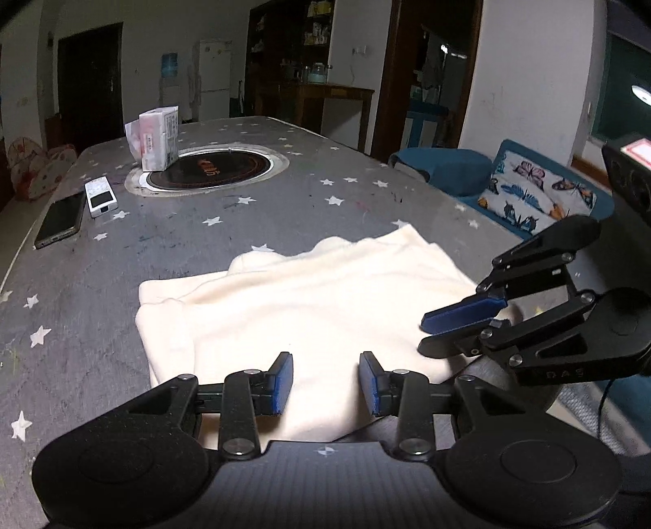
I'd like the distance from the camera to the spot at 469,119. Approximately 1.66 m
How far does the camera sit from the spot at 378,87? Approximately 2.19 m
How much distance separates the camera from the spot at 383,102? Approximately 2.22 m
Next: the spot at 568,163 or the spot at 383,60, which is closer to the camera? The spot at 568,163
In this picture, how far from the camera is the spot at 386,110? Approximately 2.25 m
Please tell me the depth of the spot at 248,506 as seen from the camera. Approximately 0.04 m
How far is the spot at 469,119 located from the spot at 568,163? Approximately 0.74 m
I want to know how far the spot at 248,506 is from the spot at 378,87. Approximately 2.82 m
